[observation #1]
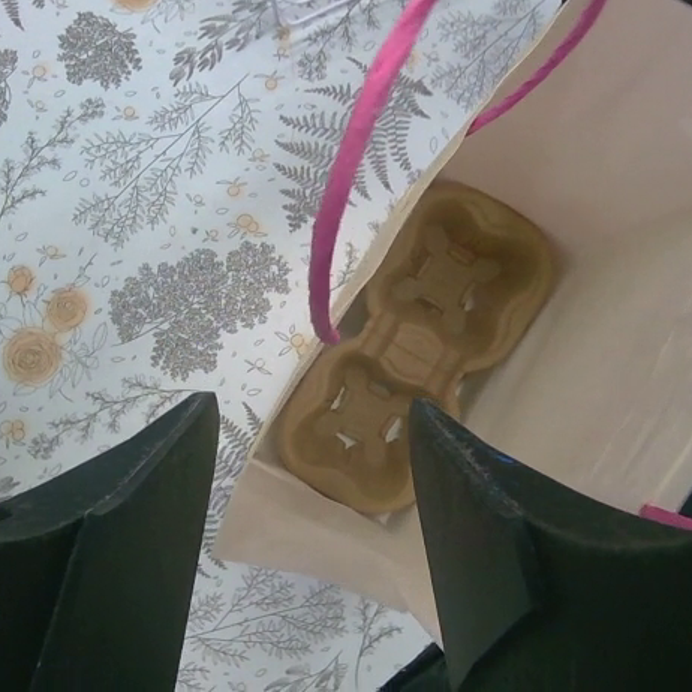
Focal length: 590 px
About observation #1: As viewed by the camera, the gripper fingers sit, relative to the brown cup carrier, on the left.
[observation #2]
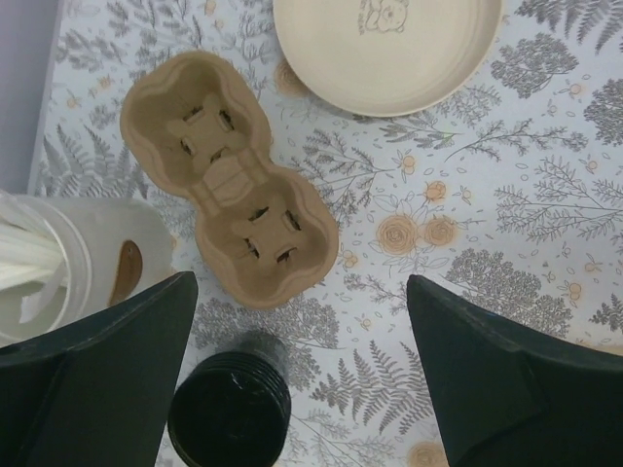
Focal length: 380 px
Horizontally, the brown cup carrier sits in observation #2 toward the left.
